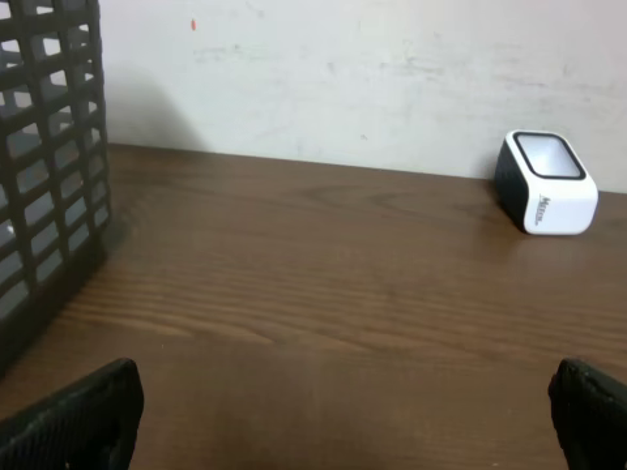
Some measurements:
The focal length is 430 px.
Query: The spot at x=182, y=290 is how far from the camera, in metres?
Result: 0.367 m, roughly.
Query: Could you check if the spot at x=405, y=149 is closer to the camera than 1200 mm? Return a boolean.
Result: True
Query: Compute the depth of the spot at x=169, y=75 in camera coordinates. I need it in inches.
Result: 22.3 in.
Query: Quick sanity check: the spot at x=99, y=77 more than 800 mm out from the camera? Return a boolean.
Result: False
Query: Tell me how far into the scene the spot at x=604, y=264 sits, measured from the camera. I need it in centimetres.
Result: 43.8 cm.
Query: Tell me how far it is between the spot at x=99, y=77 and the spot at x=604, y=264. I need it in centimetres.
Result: Around 50.9 cm.
